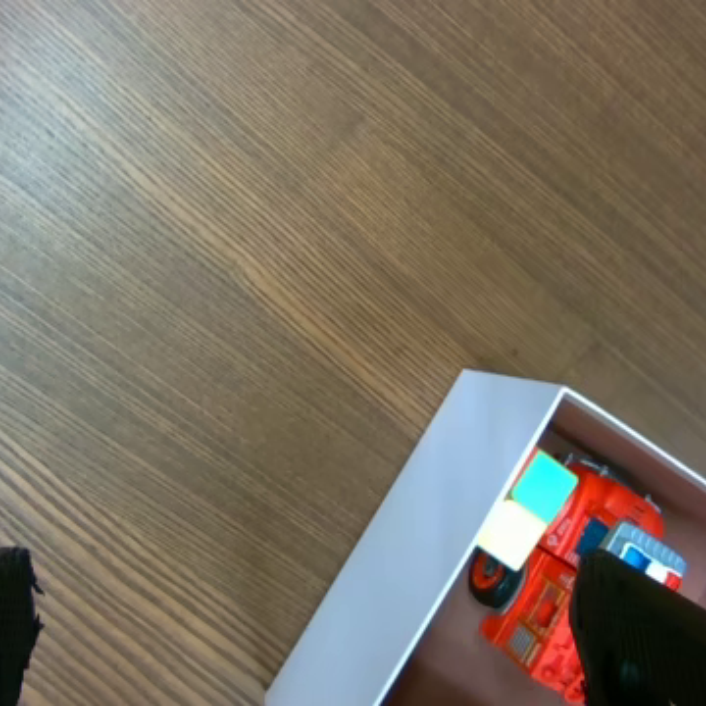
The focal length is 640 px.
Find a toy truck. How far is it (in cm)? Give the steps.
Pixel: (608, 520)
Edge pixels: (506, 653), (638, 495)
Size in pixels = √((638 - 506)² + (653 - 495)²) = 206 px
Actual size ≈ 9.6 cm
Depth = focal length × actual size / size in pixels = 640 × 9.6 / 206 = 29.8 cm
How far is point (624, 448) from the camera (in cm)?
26.7
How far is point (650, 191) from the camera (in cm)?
33.4
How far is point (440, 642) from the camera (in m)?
0.323
